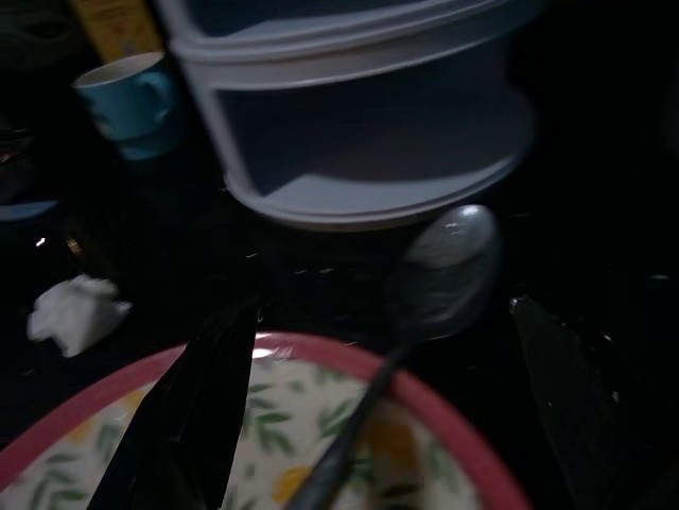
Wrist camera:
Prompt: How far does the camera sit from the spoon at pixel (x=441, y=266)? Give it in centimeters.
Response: The spoon at pixel (x=441, y=266) sits about 22.2 centimeters away.

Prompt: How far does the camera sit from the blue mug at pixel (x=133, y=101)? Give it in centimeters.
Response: The blue mug at pixel (x=133, y=101) sits about 37.6 centimeters away.

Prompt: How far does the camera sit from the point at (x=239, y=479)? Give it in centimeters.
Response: The point at (x=239, y=479) sits about 16.0 centimeters away.

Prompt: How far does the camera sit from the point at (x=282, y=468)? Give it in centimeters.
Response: The point at (x=282, y=468) sits about 16.0 centimeters away.

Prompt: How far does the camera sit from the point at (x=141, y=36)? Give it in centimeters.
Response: The point at (x=141, y=36) sits about 41.2 centimeters away.

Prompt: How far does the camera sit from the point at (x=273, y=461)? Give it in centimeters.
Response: The point at (x=273, y=461) sits about 16.3 centimeters away.

